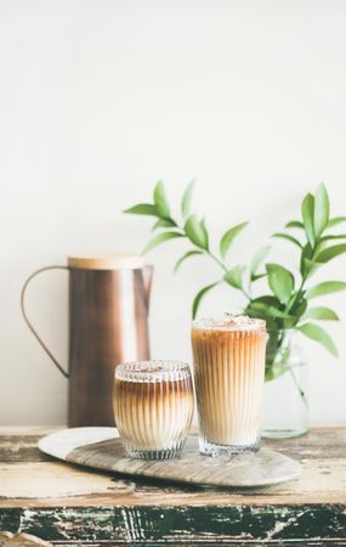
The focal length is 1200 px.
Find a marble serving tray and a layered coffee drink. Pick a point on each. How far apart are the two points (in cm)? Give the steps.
Marble serving tray: at (170, 469), depth: about 128.1 cm
Layered coffee drink: at (228, 382), depth: about 132.4 cm
Difference in the image plane: about 11.0 cm
Depth difference = 132.4 - 128.1 = 4.3 cm
Distance = sqrt(difference in the image plane^2 + depth difference^2) = sqrt(11.0^2 + 4.3^2) = 11.8 cm
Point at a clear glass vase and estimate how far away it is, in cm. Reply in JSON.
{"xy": [285, 387], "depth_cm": 149.9}
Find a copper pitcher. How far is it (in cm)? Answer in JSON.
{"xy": [101, 330], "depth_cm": 147.4}
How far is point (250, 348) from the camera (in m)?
1.320
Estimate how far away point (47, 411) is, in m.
1.602
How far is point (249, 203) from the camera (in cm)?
158.9
